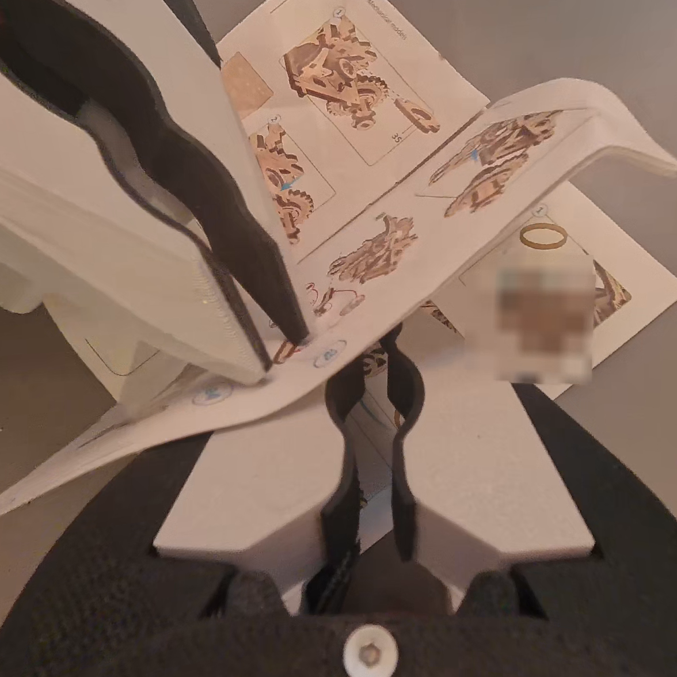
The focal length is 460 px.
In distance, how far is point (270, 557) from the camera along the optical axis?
0.07 metres

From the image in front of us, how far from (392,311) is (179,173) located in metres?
0.05

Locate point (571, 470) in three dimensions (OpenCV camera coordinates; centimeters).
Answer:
(3.8, 2.1, 7.3)

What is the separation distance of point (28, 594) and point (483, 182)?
0.11 metres

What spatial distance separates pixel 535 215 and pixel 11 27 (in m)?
0.14

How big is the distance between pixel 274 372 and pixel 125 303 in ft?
0.10

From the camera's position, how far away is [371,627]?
0.05m

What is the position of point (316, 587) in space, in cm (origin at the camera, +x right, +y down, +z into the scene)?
(-0.6, 7.4, 14.0)

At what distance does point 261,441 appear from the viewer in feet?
0.27

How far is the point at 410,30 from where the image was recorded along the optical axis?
172 millimetres

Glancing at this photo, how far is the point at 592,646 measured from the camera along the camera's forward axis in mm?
48

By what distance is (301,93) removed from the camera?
17.7 centimetres

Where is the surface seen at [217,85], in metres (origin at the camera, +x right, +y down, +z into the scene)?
(-0.026, -0.057, 0.106)

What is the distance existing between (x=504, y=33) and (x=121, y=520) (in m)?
0.19

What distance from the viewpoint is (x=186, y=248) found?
0.08 metres

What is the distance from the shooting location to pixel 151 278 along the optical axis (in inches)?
3.22

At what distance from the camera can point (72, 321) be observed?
7.27 inches
